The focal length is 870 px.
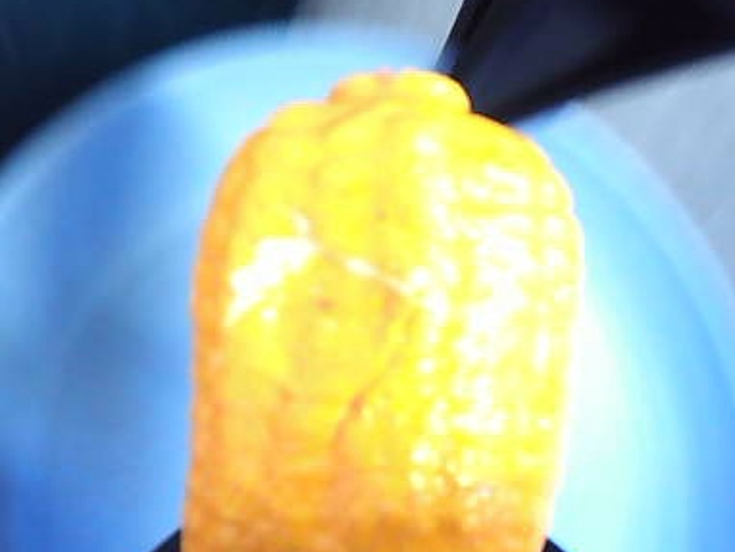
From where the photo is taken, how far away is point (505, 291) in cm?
8.6

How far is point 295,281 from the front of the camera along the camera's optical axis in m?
0.084

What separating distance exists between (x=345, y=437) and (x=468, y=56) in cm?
10.2

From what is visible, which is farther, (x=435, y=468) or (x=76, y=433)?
(x=76, y=433)

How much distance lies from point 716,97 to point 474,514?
0.309 m

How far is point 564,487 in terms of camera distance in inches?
10.15

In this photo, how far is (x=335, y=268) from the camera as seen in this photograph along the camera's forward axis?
0.083 metres

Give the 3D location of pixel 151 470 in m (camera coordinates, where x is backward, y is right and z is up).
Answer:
(-0.207, -0.052, -0.047)

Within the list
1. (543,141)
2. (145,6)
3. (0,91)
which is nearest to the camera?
(0,91)

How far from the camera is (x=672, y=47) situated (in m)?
0.160

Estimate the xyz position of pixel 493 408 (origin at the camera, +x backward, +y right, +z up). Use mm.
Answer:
(-84, 12, -13)

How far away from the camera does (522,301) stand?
0.087 meters

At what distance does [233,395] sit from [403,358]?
0.017 metres

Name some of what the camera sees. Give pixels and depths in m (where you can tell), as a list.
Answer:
- plate (12, 441)
- corn (378, 441): 0.080 m

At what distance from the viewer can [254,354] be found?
0.083 meters

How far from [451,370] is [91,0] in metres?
0.235

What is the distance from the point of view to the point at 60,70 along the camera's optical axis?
10.53 inches

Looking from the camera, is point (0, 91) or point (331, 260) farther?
point (0, 91)
